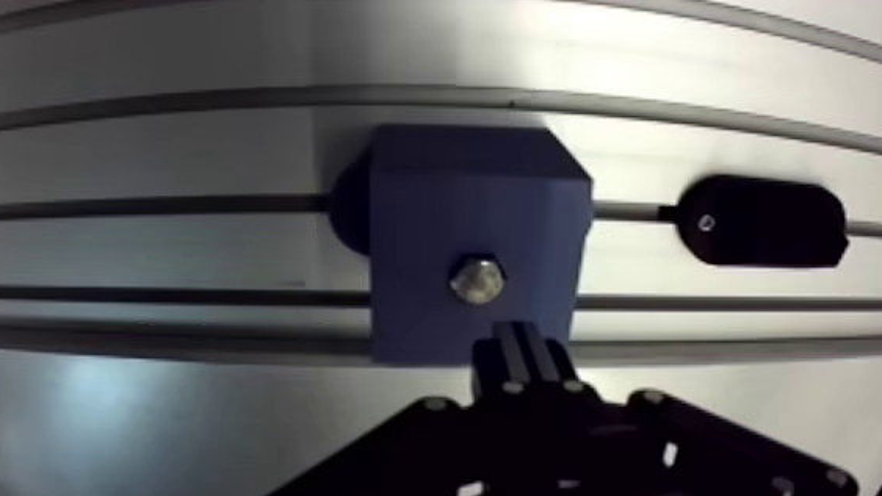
The bolt @ [477, 280] is approximately 1.9 centimeters in width.
In camera coordinates, the dark blue block @ [480, 190] has a depth of 19.4 centimeters.
